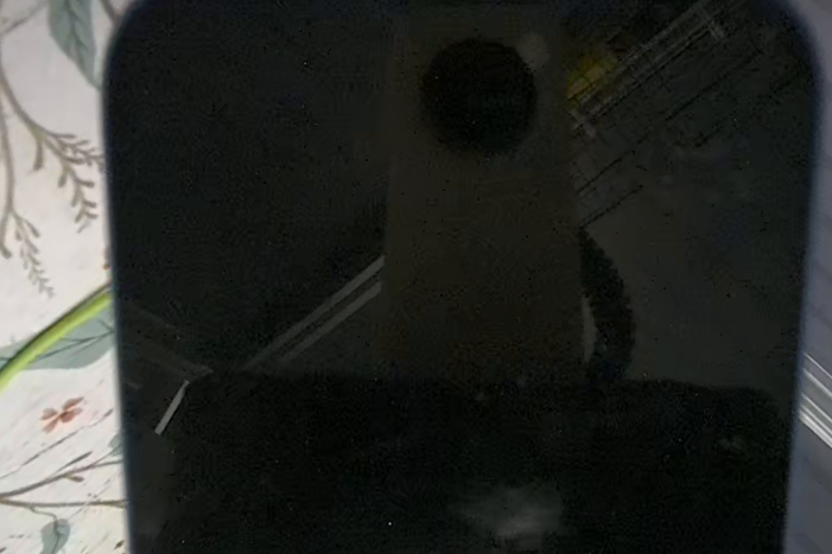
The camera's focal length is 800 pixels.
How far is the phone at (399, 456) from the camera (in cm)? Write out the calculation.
Physical size ≈ 6.6 cm
Opposite edges: (125, 456), (787, 456)
Size in the image = 787 - 125 = 662 px
Depth = focal length × physical size / size in the image = 800 × 6.6 / 662 = 8.0 cm
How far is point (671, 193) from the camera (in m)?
0.08
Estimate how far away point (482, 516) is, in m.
0.08
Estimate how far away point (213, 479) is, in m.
0.08
